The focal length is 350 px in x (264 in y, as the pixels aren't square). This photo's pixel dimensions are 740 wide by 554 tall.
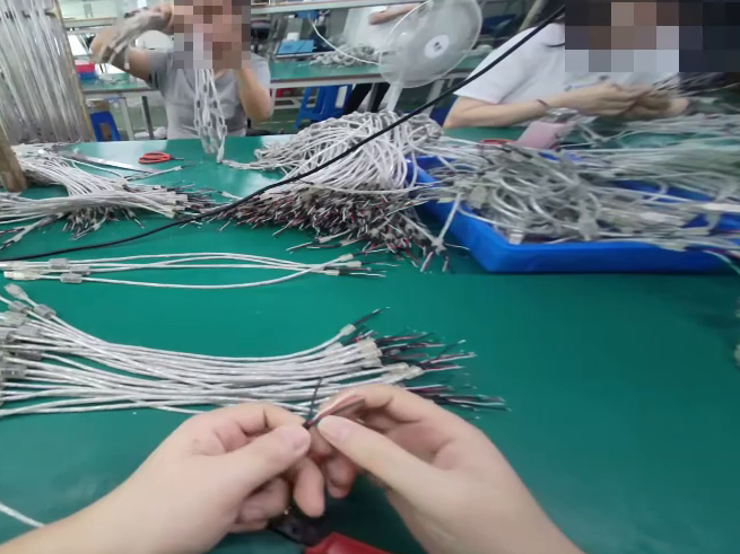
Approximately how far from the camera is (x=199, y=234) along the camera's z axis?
19.87 inches

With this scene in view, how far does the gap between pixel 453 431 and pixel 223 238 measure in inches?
16.08

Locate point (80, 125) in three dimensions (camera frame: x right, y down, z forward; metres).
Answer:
(-1.371, -1.090, 1.402)

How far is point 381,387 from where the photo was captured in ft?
0.789

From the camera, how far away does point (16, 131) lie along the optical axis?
1288 millimetres

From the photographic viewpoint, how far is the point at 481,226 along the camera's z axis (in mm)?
591

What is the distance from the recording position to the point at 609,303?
67.2 cm

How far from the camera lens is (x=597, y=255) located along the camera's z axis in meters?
0.614

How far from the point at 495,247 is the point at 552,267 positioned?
79 mm

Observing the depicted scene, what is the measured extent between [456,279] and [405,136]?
0.416m

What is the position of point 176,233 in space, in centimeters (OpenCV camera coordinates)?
(-27.1, -9.1, 49.1)

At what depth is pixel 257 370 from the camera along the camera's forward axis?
12.67 inches

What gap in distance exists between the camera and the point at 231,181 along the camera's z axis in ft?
2.473

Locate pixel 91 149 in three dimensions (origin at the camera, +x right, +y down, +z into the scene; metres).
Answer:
(-1.481, -1.031, 1.606)

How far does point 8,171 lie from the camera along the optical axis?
1.576 feet

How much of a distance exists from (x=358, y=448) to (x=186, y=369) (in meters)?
0.175
